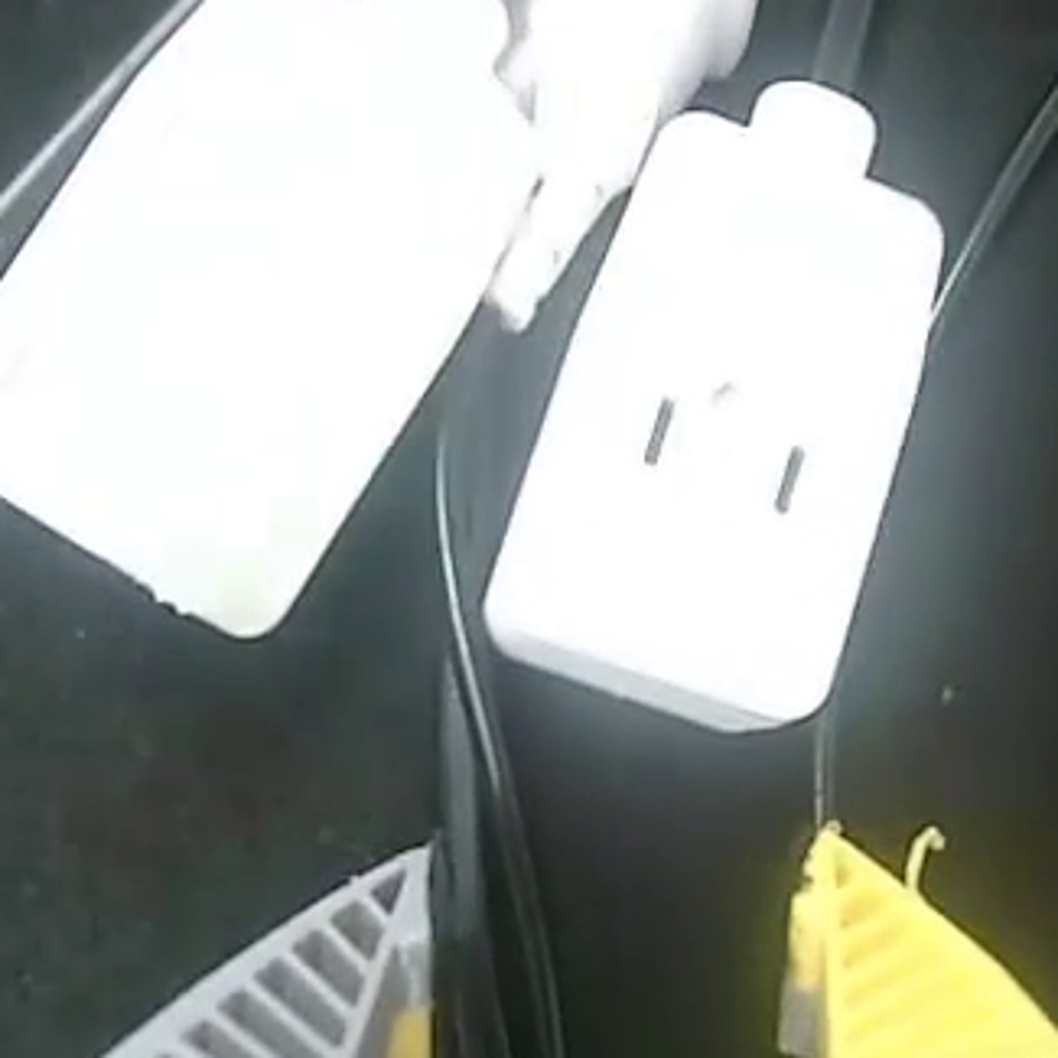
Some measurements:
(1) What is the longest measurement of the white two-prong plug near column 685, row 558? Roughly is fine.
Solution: 0.06 m
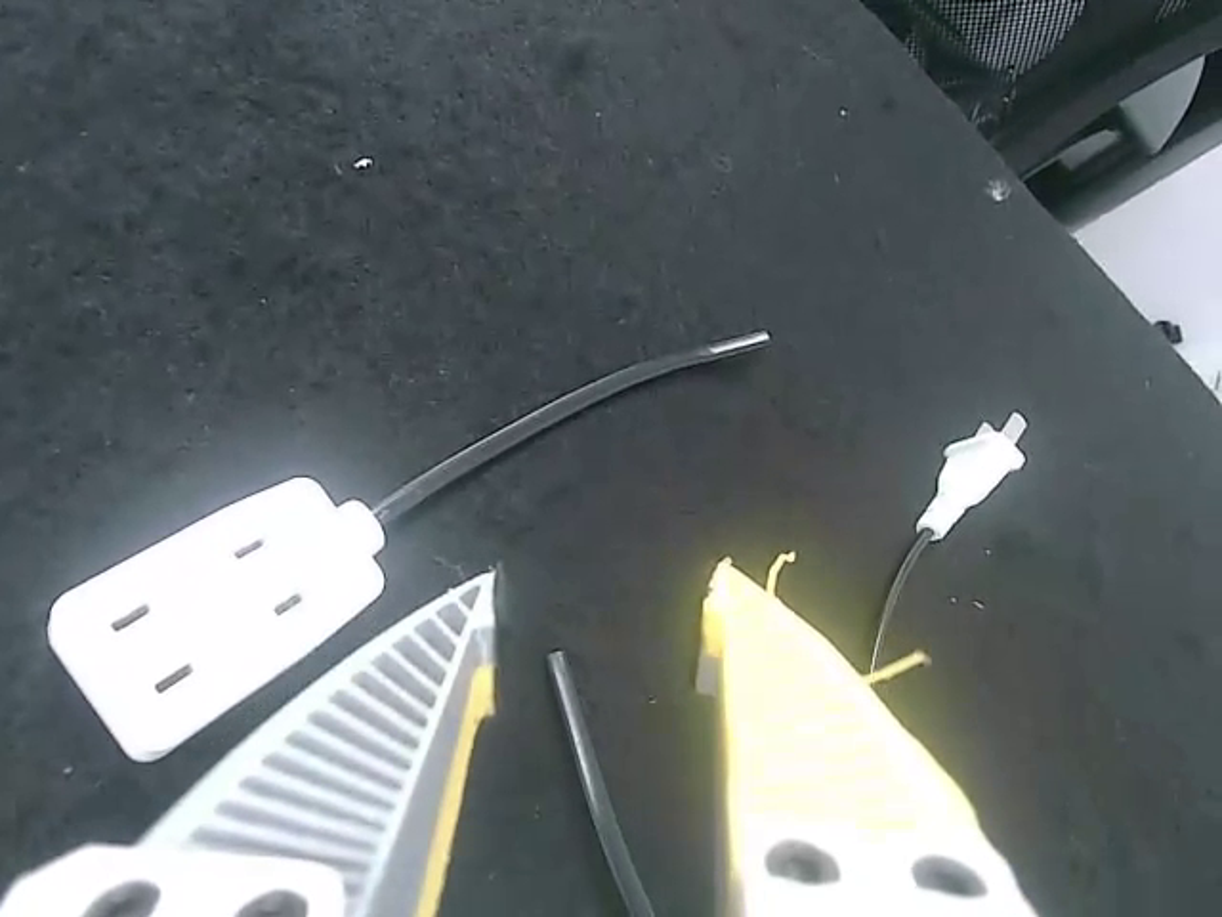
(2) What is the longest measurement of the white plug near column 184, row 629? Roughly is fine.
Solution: 0.05 m
